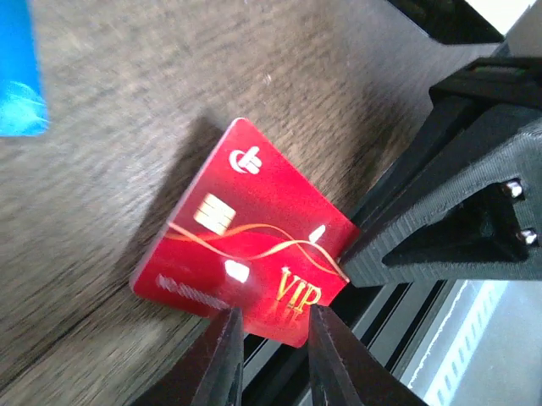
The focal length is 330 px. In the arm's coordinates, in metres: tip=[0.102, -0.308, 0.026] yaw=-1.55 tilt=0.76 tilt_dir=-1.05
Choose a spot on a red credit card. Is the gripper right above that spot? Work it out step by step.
Red credit card: at (251, 240)
Where the gripper would land: (244, 309)
Gap right in the image ≈ -0.001 m
Gap up in the image ≈ 0.023 m
Image right, in the arm's axes = (cos(yaw), sin(yaw)) = (cos(-1.55), sin(-1.55)) = (0.021, -1.000)
Image up, in the arm's axes = (-sin(yaw), cos(yaw)) = (1.000, 0.021)
Move = gap right * image right + gap up * image up = -0.001 * (0.021, -1.000) + 0.023 * (1.000, 0.021) = (0.023, 0.001) m
Target = tip + move = (0.102, -0.308) + (0.023, 0.001) = (0.125, -0.307) m
Length of the move = sqrt(0.023^2 + 0.001^2) = 0.023 m
Lined up (within 0.02 m)? 0.023 >= 0.02, so no
